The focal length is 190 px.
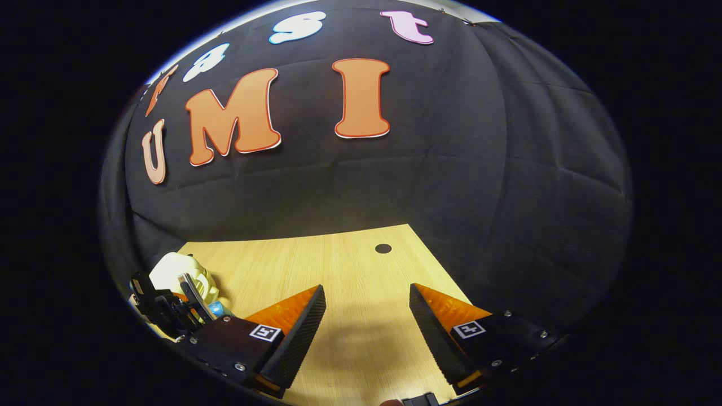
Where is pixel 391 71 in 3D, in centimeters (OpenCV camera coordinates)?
(9.2, -49.0, 41.5)

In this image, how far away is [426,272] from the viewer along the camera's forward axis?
47.1cm

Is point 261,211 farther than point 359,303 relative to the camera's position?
Yes

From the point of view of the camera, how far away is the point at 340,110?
462mm

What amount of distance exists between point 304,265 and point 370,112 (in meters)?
0.57

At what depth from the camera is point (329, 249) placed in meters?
0.60

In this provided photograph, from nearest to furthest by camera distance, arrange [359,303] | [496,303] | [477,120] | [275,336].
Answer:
[275,336] → [359,303] → [477,120] → [496,303]

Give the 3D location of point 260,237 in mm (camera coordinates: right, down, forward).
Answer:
(-408, 134, 647)

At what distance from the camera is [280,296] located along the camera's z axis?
401 millimetres

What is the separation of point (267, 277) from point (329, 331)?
0.917ft

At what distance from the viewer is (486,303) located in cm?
69.6

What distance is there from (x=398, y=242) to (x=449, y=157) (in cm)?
41.0

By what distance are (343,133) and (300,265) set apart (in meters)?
0.48

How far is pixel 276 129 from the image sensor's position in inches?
17.69

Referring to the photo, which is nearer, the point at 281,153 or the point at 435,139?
the point at 281,153

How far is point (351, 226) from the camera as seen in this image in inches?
27.46

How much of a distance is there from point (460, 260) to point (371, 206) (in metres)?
0.55

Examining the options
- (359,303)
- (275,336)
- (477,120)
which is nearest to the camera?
(275,336)

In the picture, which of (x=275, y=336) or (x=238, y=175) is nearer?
(x=275, y=336)

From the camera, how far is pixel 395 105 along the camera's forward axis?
0.48 metres

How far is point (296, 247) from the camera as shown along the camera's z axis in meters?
0.62

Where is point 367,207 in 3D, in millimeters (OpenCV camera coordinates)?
(20, -2, 665)

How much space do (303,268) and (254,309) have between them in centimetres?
22.0
